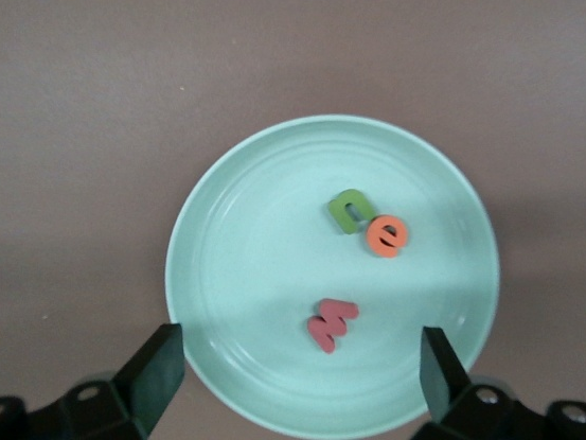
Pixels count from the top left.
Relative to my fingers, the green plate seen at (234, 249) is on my left.
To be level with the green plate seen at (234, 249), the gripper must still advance 9.7 centimeters.
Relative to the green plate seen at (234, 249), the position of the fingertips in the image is lower.
